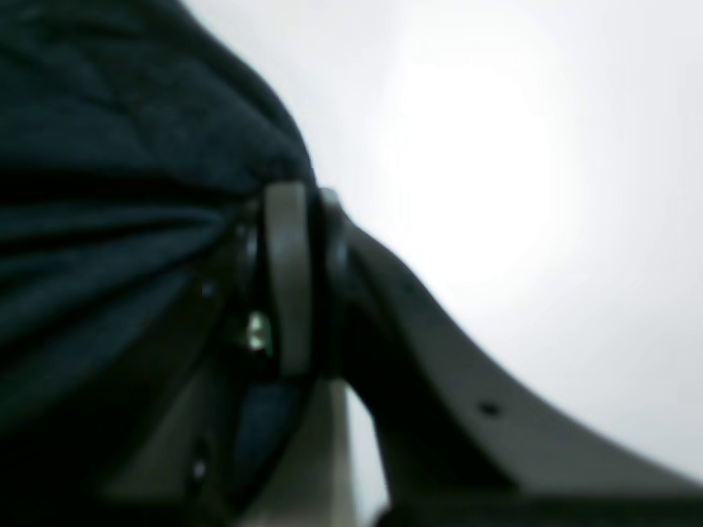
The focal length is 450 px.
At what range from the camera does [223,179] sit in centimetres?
11.5

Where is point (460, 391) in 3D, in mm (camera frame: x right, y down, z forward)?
(14, 17, 62)

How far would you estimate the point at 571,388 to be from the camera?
114 mm

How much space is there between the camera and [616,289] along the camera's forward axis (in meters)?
0.118

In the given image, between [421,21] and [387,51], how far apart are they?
0.013 m

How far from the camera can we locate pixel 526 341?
0.113 meters

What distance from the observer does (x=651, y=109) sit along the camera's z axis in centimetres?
12.6

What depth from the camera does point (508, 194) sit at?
117 millimetres

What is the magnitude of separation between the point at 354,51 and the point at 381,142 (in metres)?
0.025

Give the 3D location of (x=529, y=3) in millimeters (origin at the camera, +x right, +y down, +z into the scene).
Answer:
(47, -70, 125)

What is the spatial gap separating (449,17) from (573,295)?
0.078 metres

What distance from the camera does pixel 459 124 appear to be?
118 millimetres

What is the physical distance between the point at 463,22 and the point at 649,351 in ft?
0.313

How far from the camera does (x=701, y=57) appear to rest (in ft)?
0.426

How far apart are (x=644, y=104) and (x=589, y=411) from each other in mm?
81

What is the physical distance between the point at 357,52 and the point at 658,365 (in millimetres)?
108

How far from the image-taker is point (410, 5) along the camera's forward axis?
12.0cm

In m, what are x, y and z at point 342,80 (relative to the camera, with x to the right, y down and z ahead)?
(-0.003, -0.047, 0.114)
